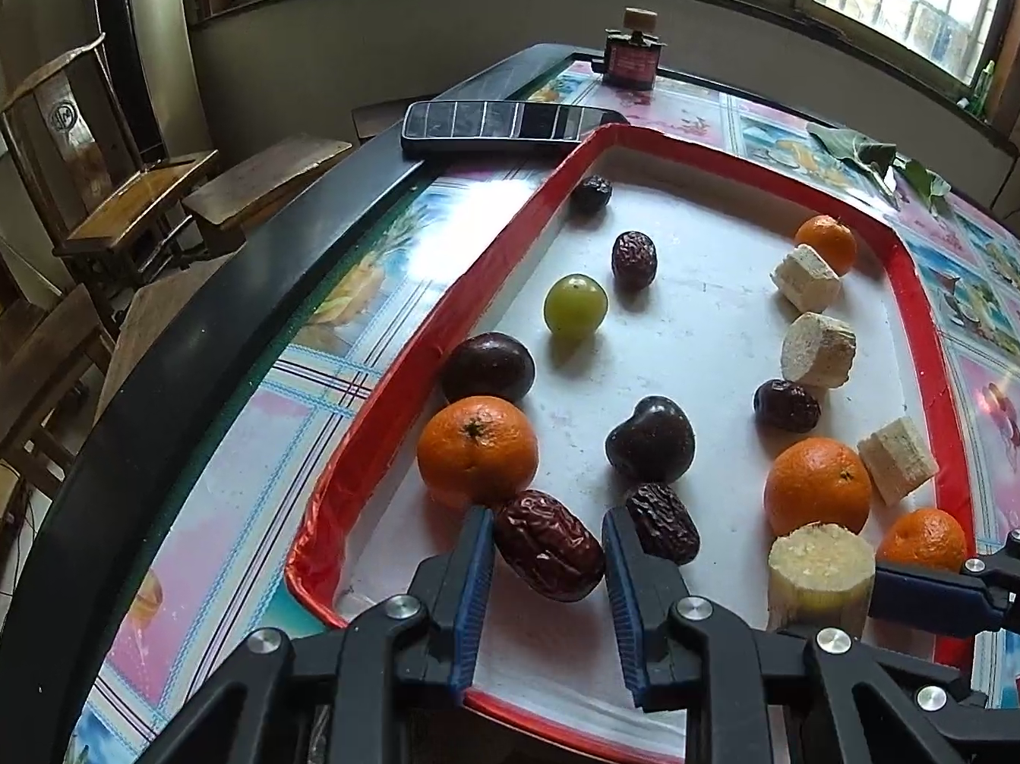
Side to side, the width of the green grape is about 2.2 cm.
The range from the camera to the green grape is 16.7 cm.
